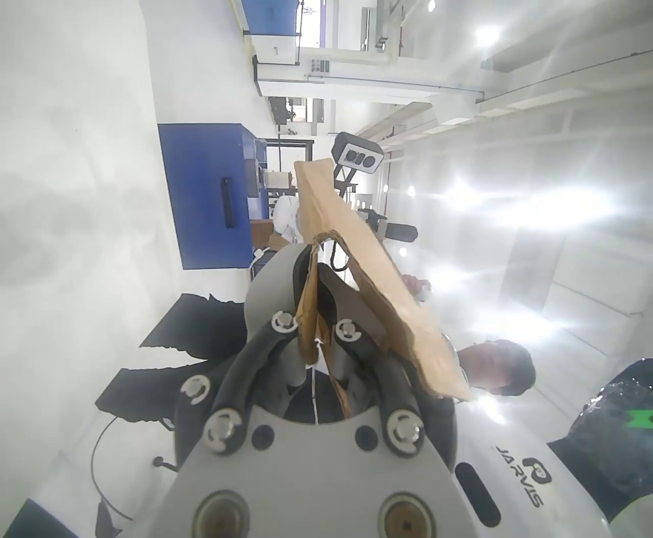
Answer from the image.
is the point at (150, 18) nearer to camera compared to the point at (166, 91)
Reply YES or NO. YES.
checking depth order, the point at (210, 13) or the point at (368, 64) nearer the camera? The point at (210, 13).
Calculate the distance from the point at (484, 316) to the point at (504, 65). About 4.7 meters.
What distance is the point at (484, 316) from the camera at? About 5.0 meters.
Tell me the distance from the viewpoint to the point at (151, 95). About 0.5 meters.
